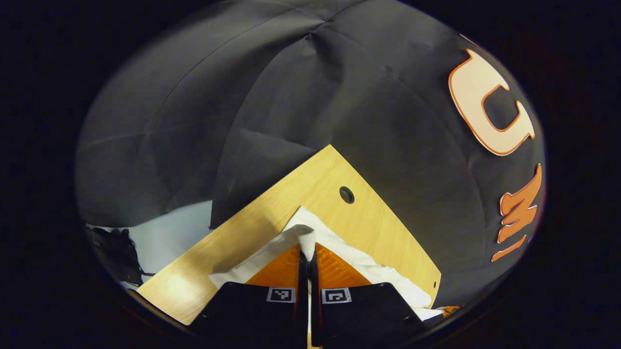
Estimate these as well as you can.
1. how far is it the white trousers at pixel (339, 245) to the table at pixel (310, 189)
15.8 centimeters
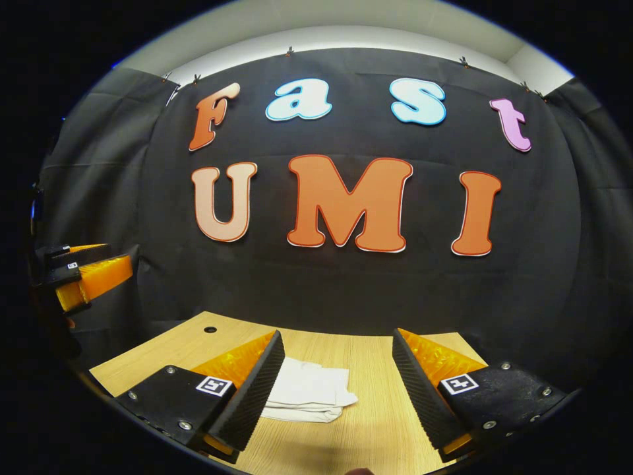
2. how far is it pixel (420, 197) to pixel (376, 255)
23.8 centimeters
